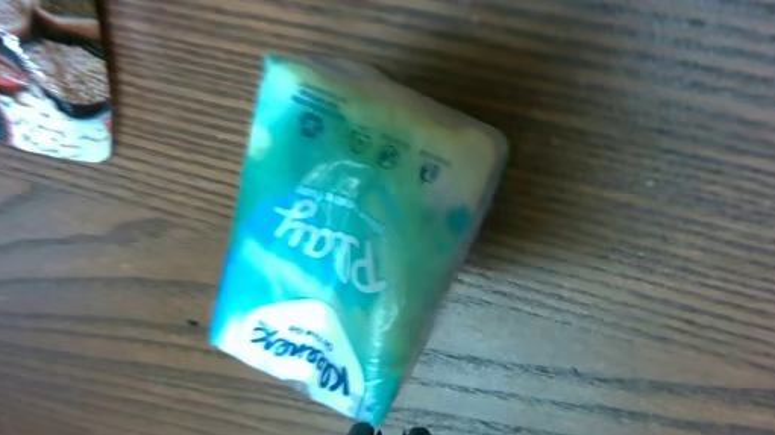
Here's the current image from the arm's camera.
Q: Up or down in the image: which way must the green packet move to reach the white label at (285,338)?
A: down
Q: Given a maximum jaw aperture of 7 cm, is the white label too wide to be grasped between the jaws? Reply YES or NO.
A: NO
